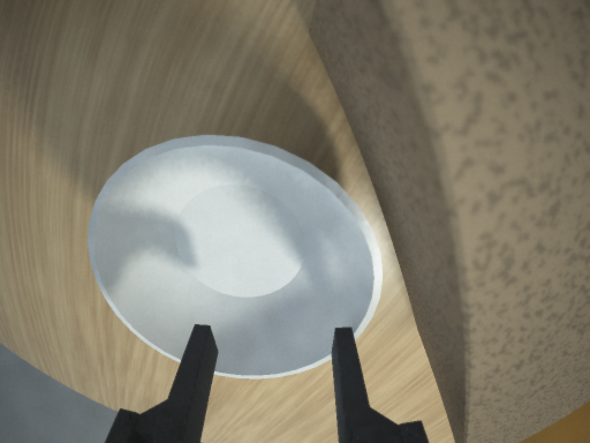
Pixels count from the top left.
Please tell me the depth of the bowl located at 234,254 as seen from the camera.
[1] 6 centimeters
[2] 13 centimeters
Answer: 2
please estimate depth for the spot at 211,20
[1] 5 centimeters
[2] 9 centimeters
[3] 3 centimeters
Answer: 2
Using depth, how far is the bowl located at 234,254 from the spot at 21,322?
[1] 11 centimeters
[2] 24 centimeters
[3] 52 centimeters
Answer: 2
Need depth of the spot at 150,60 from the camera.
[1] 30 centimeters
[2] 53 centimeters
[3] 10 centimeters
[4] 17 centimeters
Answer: 3
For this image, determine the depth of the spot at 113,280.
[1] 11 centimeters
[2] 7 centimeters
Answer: 1
